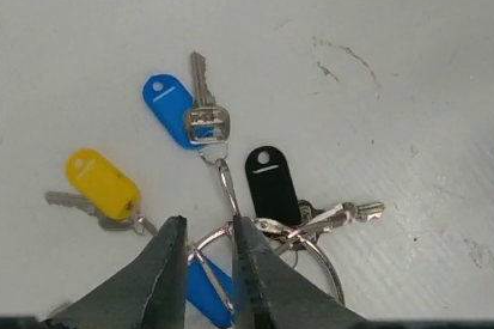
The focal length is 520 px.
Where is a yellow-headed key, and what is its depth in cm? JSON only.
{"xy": [97, 177], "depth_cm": 27.4}
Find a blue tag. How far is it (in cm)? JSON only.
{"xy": [164, 92], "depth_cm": 27.8}
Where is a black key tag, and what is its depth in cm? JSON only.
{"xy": [266, 168], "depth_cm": 26.5}
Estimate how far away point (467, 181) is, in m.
0.249
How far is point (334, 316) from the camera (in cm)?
7.9
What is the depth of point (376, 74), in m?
0.268
